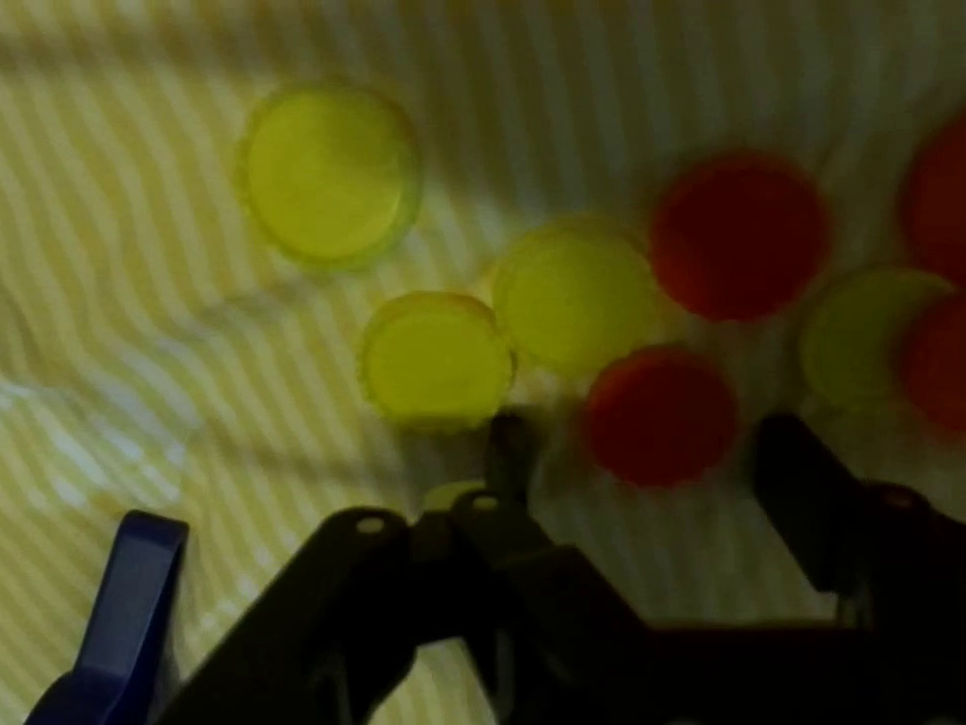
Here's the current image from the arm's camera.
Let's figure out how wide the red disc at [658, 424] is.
about 3.0 centimetres
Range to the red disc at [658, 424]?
about 14.9 centimetres
